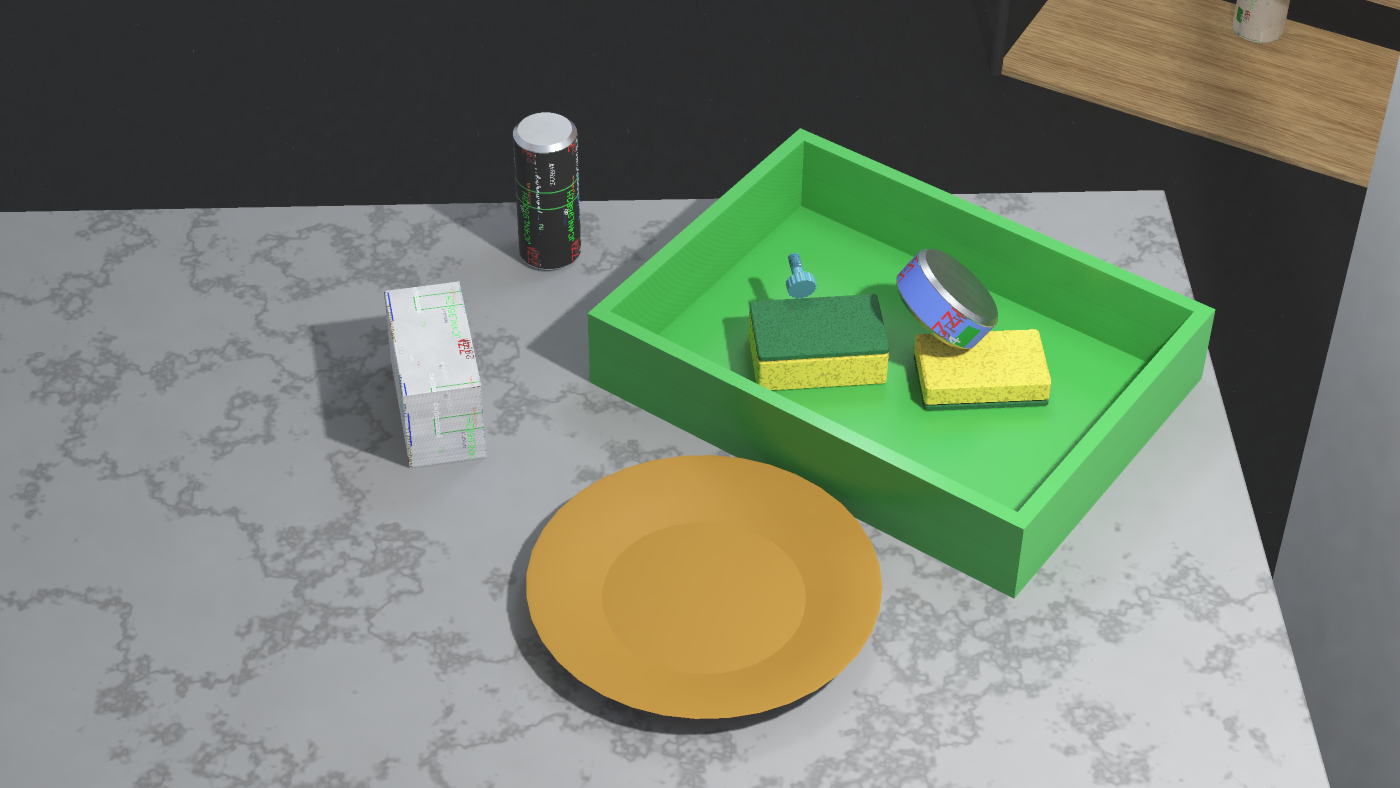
<question>The can near (947,299) less wide than 0.036m? (Y/N)</question>
<answer>N</answer>
<question>Could a parallel gripper set to 0.04m close around the sponge near (818,342)? (Y/N)</question>
<answer>N</answer>
<question>How far does the sponge near (818,342) extend at its longest? Round it.</question>
<answer>Around 0.1m</answer>
<question>Depth estimate for the sponge near (818,342), please. Round it.</question>
<answer>Around 2.0m</answer>
